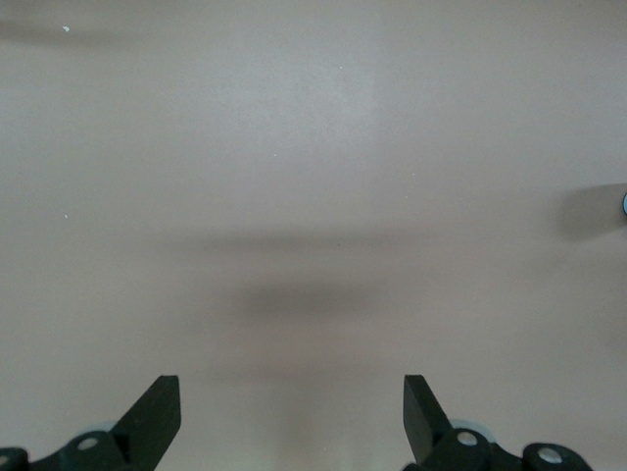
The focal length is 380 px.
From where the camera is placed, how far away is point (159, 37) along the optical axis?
0.488 meters

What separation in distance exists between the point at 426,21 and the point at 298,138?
22.5cm

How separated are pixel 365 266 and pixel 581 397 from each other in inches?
17.38

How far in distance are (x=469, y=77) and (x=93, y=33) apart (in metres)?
0.497

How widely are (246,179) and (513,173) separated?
0.383m

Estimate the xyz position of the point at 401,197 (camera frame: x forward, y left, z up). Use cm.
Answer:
(54.8, -12.2, 6.1)

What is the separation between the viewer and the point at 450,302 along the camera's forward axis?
0.589 metres

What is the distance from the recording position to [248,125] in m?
0.518

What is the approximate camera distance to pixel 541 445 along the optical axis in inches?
4.00

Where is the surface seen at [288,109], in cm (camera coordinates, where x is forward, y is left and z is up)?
(51.4, 3.8, 17.7)

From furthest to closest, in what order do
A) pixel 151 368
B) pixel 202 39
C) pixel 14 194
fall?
pixel 151 368 → pixel 14 194 → pixel 202 39

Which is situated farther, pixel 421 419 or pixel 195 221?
pixel 195 221

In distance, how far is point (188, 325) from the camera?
0.587 metres

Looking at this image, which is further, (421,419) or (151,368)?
(151,368)

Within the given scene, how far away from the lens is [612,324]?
23.82 inches

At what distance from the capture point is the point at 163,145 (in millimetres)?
522

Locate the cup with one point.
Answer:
(625, 203)

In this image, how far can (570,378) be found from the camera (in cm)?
62.7
